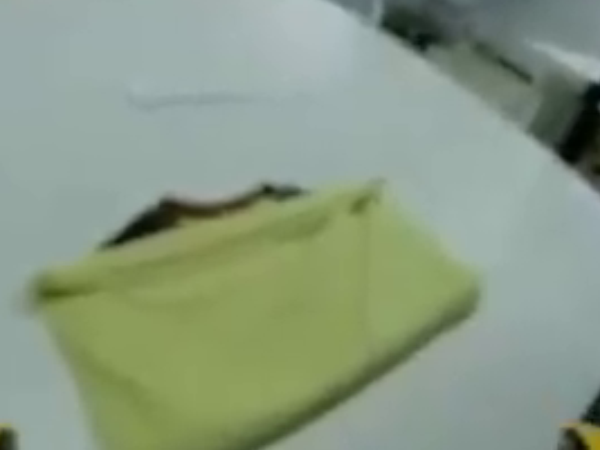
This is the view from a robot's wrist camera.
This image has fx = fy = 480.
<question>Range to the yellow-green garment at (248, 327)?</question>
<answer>That's 0.350 m.</answer>
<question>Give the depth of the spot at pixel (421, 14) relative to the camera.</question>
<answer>The camera is 3.305 m from the spot at pixel (421, 14).</answer>
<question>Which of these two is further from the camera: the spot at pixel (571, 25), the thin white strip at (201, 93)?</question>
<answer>That would be the spot at pixel (571, 25).</answer>
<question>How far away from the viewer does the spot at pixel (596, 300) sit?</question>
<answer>Roughly 0.522 m from the viewpoint.</answer>
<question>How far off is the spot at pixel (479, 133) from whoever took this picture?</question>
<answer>Approximately 0.806 m.</answer>
